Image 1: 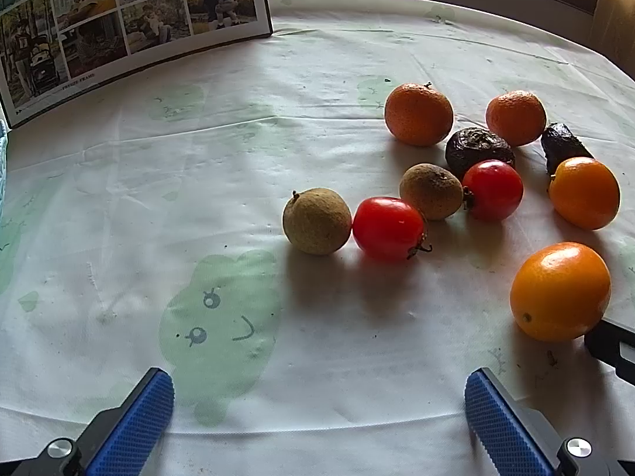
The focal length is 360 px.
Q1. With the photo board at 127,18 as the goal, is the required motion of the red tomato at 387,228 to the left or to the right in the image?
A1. left

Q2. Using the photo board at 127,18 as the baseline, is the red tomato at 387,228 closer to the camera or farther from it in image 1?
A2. closer

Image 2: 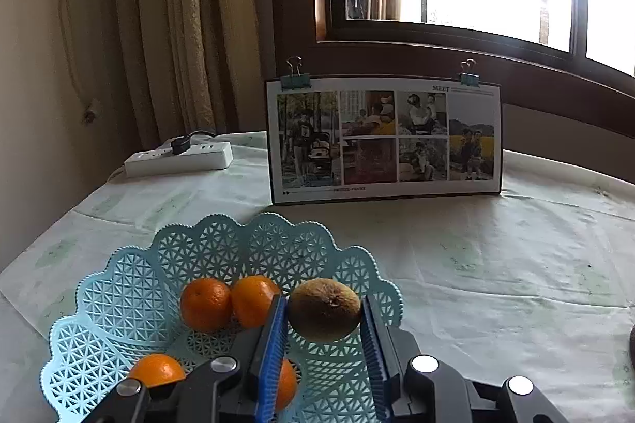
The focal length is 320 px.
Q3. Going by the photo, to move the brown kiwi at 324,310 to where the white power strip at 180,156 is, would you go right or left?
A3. left

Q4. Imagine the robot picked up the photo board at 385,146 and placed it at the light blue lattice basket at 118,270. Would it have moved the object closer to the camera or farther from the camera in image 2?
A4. closer

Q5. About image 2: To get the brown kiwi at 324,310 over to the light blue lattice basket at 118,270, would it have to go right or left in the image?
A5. left

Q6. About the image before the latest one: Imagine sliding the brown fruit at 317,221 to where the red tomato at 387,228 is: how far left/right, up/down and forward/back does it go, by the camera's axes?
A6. 25 mm to the right, then 3 mm down, then 1 mm back

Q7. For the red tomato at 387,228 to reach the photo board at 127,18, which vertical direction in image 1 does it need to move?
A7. up

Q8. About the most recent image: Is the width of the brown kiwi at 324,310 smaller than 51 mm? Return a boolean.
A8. true

